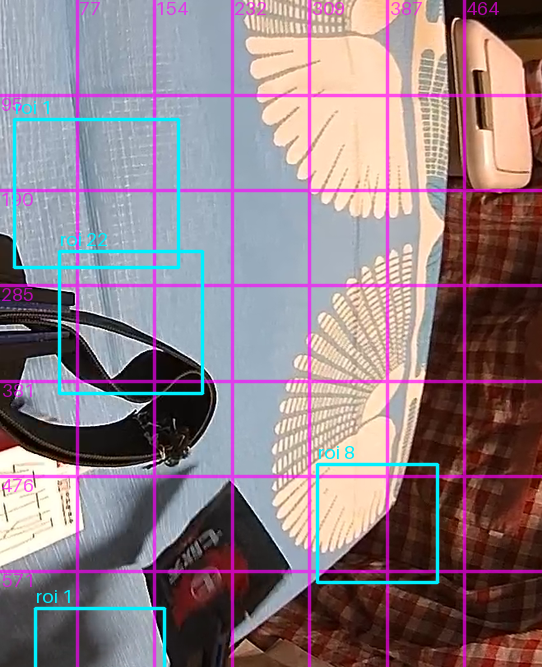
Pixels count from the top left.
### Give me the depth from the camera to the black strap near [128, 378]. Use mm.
139 millimeters

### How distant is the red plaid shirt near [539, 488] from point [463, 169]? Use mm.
409 millimeters

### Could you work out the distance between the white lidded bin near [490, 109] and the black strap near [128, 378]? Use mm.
503 millimeters

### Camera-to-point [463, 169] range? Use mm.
501 millimeters

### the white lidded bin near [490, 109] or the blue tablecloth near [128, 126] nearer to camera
the blue tablecloth

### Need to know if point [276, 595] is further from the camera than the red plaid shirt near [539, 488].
no

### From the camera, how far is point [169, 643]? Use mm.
187 millimeters

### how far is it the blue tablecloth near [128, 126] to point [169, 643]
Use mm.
227 millimeters

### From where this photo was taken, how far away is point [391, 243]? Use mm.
368 millimeters

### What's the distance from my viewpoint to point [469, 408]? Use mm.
682 millimeters

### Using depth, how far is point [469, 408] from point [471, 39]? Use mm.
478 millimeters

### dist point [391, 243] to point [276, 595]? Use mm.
292 millimeters

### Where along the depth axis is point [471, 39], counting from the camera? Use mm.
441 millimeters

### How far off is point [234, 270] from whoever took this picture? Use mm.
271 millimeters

